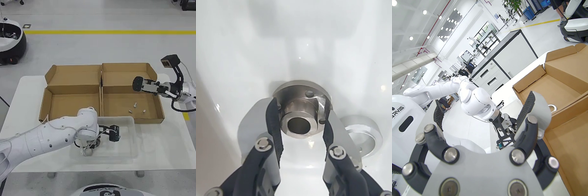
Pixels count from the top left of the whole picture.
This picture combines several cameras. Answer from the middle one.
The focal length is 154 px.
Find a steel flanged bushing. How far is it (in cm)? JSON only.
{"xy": [299, 122], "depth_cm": 12.4}
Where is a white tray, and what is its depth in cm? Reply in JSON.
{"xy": [388, 23], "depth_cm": 9.3}
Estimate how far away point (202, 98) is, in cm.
13.4
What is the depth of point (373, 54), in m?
0.105
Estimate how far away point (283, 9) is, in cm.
9.3
